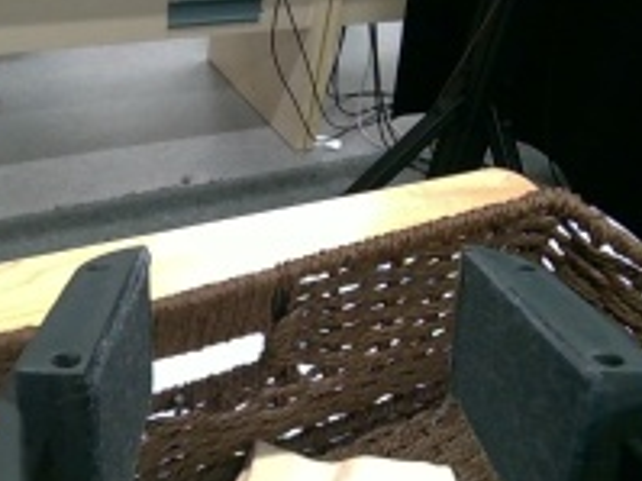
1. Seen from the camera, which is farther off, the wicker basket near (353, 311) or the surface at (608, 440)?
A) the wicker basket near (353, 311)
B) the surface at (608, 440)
A)
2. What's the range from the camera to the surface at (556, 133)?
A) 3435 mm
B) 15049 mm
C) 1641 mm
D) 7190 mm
C)
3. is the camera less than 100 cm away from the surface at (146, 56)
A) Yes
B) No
B)
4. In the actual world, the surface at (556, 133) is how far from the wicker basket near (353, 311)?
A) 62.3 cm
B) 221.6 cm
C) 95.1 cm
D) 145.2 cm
D)
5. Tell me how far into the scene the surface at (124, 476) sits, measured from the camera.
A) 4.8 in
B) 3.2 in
B)
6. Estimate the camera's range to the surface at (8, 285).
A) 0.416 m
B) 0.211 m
A)
